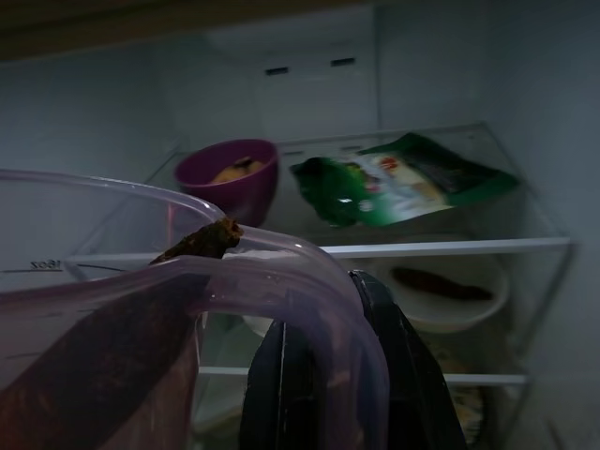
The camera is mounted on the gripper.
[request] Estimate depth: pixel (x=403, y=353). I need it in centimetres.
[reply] About 7.0 centimetres
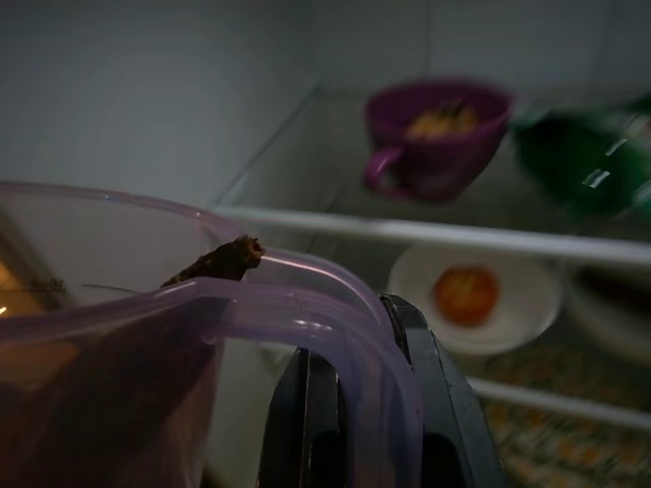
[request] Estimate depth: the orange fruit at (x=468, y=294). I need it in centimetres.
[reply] About 38.9 centimetres
